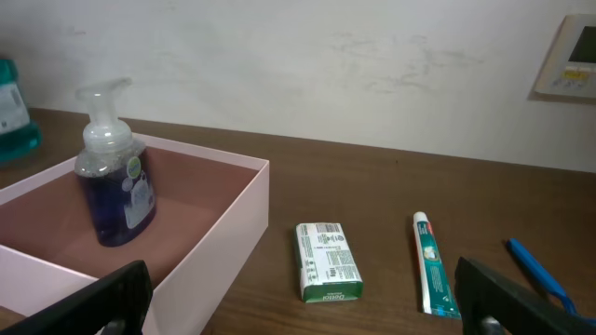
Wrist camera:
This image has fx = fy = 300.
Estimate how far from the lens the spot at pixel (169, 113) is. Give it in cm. Roughly 65.9 cm.
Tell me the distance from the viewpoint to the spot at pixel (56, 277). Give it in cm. Roughly 19.7 cm.
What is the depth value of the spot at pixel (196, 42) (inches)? Roughly 22.8 in.
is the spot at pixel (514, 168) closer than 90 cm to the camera Yes.
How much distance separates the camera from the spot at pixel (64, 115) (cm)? Roughly 66.9 cm.
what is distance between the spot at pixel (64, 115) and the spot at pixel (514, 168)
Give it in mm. Roughly 948 mm.
